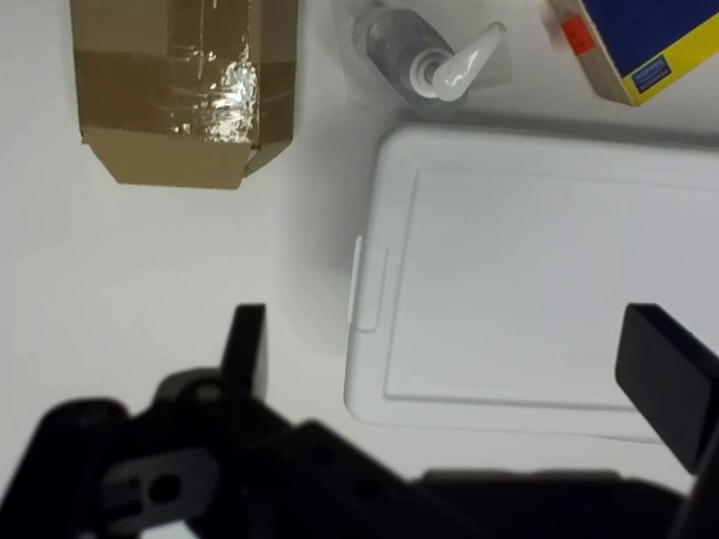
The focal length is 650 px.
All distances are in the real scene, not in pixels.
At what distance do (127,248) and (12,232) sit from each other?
0.289 feet

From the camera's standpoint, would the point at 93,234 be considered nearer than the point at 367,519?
No

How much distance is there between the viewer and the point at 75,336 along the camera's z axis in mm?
534

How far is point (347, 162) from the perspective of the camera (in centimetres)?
50.3

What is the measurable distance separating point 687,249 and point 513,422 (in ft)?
0.516

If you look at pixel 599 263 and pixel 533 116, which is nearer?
pixel 599 263

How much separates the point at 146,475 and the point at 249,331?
1.53 inches

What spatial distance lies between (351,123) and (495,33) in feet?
0.635

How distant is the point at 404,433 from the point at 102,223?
1.056 feet

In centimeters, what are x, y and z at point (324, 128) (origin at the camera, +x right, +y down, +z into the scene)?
(-2.7, -10.7, 49.1)

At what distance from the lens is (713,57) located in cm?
50.4

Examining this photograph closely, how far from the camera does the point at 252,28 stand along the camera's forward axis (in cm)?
39.9

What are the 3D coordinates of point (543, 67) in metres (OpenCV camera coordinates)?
(0.135, -0.150, 0.491)

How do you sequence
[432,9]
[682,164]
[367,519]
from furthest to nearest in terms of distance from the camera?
[432,9] → [682,164] → [367,519]

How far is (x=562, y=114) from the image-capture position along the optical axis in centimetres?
50.7

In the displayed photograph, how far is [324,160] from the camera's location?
0.500m

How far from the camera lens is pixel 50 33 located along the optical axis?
1.443ft

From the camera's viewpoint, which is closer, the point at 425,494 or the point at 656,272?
the point at 425,494

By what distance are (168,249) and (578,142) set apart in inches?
12.29

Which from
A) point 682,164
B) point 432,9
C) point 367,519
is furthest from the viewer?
point 432,9

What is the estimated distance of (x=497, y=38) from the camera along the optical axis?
31.2 centimetres

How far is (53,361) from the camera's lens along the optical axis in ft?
1.775

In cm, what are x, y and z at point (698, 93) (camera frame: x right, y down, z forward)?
(25.7, -13.4, 51.3)
